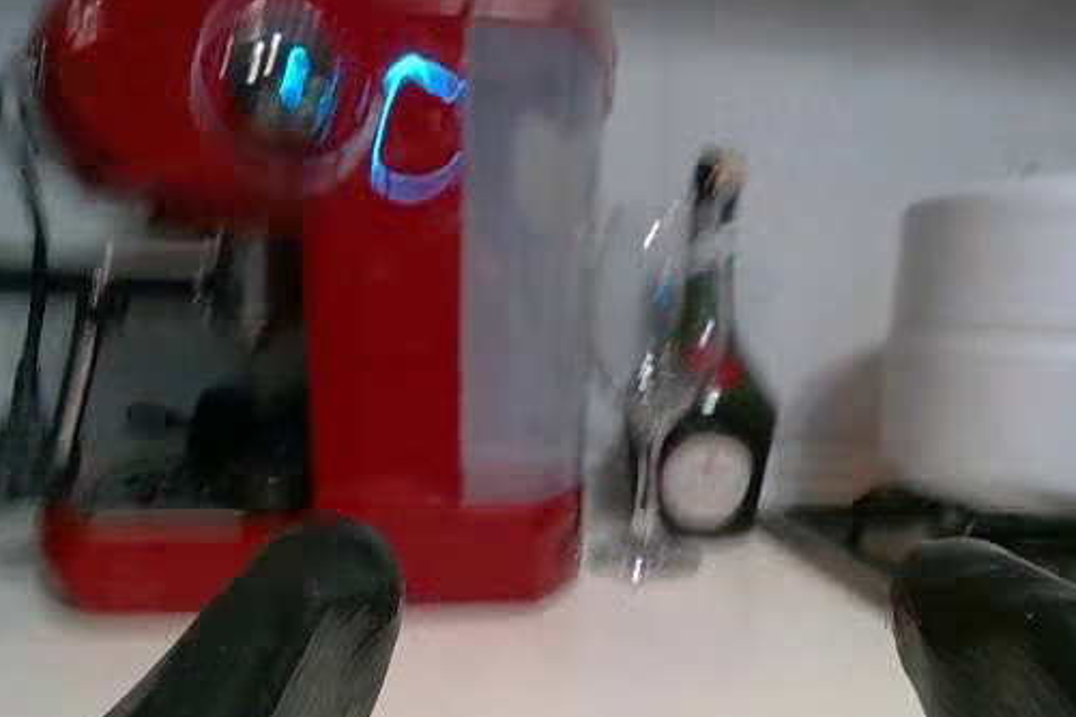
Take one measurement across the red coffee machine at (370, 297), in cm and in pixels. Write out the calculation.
Real size ≈ 27.3 cm
Edges: (14, 276), (580, 310)
Size in pixels = √((580 − 14)² + (310 − 276)²) = 567 px
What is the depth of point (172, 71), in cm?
34.1
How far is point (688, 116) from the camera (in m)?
0.606
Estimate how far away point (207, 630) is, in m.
0.072
